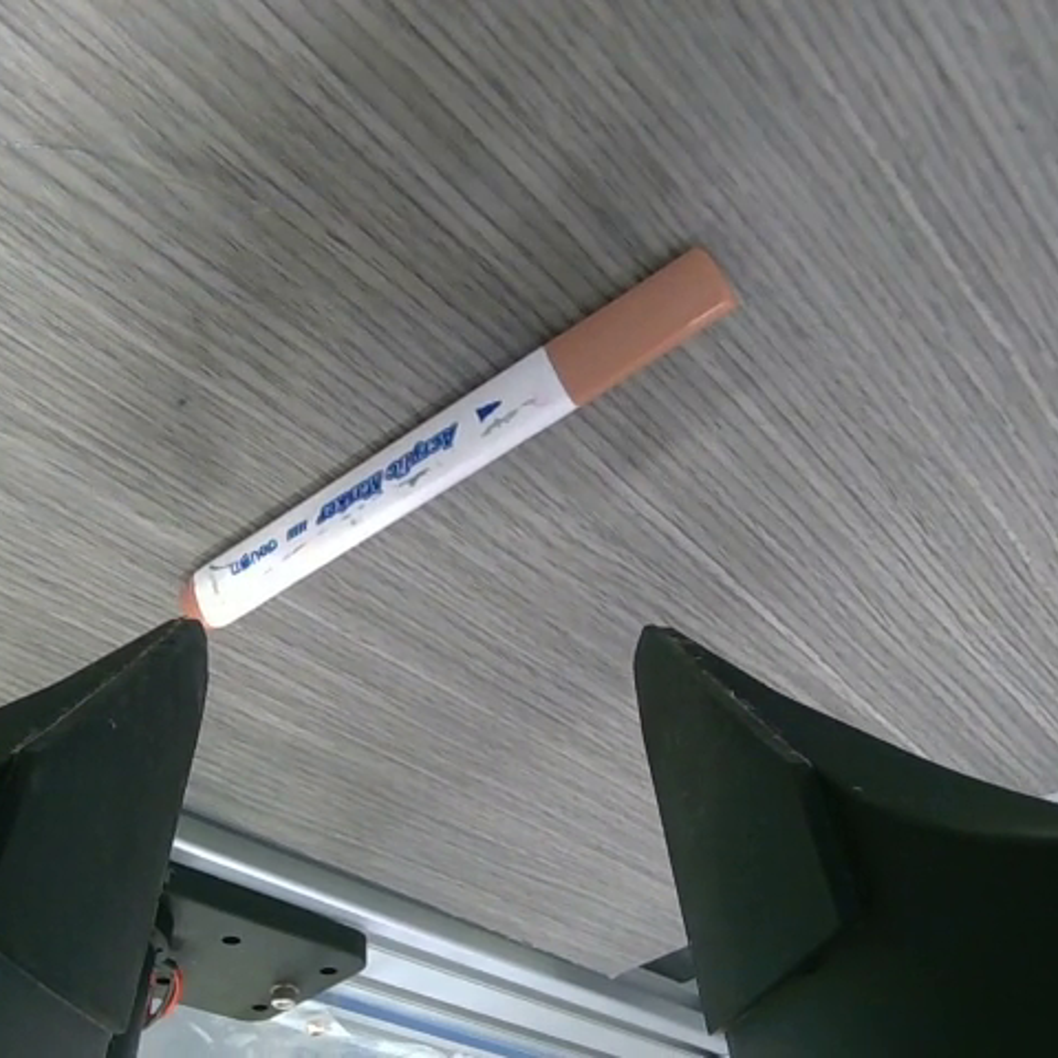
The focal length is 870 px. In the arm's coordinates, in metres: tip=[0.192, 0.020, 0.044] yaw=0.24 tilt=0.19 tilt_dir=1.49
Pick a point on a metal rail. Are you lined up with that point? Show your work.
Metal rail: pixel (386, 970)
Where the gripper would land: (409, 511)
Error right in the image ≈ -0.011 m
Error up in the image ≈ -0.220 m
Image right, in the arm's axes = (cos(yaw), sin(yaw)) = (cos(0.24), sin(0.24)) = (0.971, 0.238)
Image up, in the arm's axes = (-sin(yaw), cos(yaw)) = (-0.238, 0.971)
Move = error right × image right + error up × image up = -0.011 × (0.971, 0.238) + (-0.220) × (-0.238, 0.971) = (0.042, -0.216) m
Target = tip + move = (0.192, 0.020) + (0.042, -0.216) = (0.234, -0.196) m
Distance to move = √(0.042² + (-0.216)²) = 0.220 m
Lined up (within 0.02 m)? 0.220 ≥ 0.02, so no
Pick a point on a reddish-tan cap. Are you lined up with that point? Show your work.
Reddish-tan cap: pixel (646, 325)
Where the gripper would land: (409, 511)
Error right in the image ≈ 0.038 m
Error up in the image ≈ 0.046 m
Image right, in the arm's axes = (cos(yaw), sin(yaw)) = (cos(0.24), sin(0.24)) = (0.971, 0.238)
Image up, in the arm's axes = (-sin(yaw), cos(yaw)) = (-0.238, 0.971)
Move = error right × image right + error up × image up = 0.038 × (0.971, 0.238) + 0.046 × (-0.238, 0.971) = (0.026, 0.054) m
Target = tip + move = (0.192, 0.020) + (0.026, 0.054) = (0.218, 0.074) m
Distance to move = √(0.026² + 0.054²) = 0.060 m
Lined up (within 0.02 m)? 0.060 ≥ 0.02, so no
